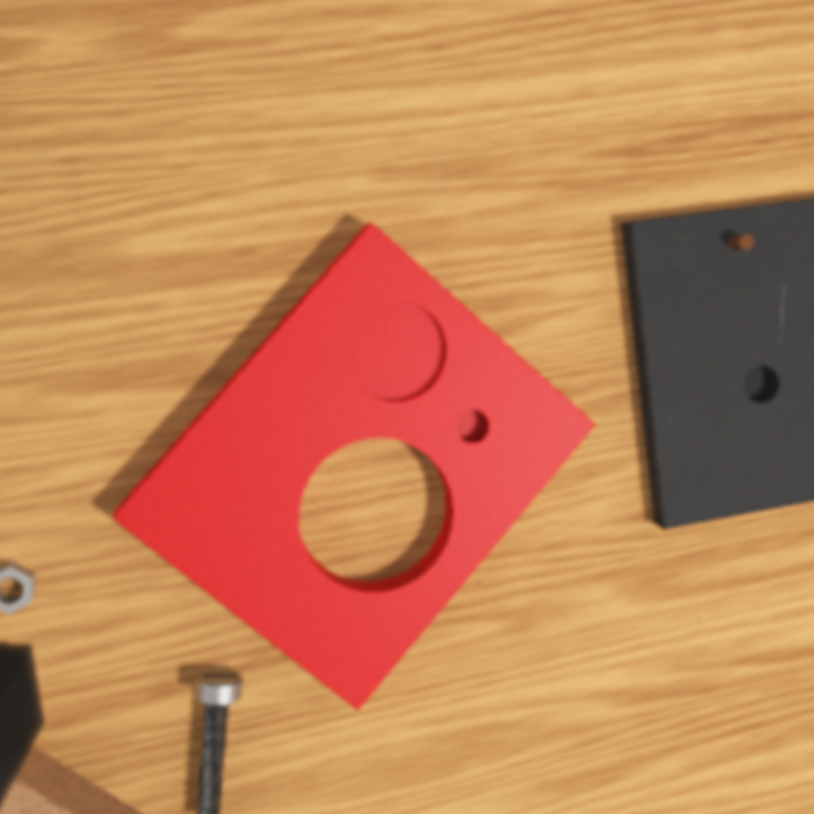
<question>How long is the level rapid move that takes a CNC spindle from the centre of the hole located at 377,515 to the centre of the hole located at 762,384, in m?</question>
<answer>0.14m</answer>
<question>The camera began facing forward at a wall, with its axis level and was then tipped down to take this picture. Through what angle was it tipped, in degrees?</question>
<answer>78°</answer>
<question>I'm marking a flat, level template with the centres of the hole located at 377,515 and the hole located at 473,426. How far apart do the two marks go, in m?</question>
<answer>0.04m</answer>
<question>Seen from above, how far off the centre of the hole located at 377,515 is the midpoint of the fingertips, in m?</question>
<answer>0.04m</answer>
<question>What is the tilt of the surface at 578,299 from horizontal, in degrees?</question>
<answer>0°</answer>
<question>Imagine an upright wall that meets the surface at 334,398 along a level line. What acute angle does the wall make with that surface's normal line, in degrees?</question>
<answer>0°</answer>
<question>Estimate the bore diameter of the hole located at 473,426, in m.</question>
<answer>0.01m</answer>
